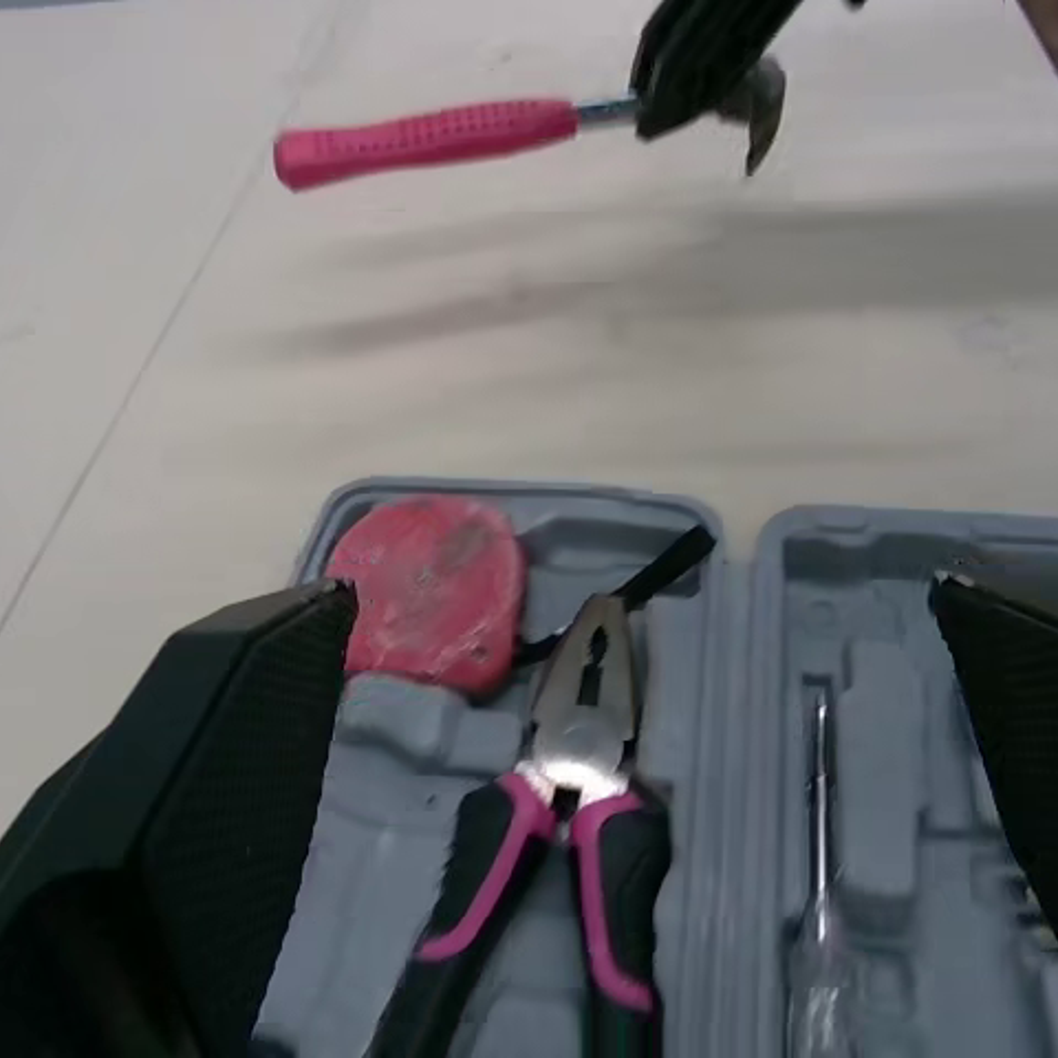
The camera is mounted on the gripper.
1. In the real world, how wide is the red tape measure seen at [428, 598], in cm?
I'd estimate 5.7 centimetres.
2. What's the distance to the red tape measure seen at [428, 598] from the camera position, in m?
Estimated at 0.232 metres.
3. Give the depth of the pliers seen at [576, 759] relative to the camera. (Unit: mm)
Looks like 203 millimetres.
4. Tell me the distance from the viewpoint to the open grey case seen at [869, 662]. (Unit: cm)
Looks like 21.2 centimetres.
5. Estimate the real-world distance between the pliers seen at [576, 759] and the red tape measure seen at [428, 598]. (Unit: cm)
About 6.1 centimetres apart.
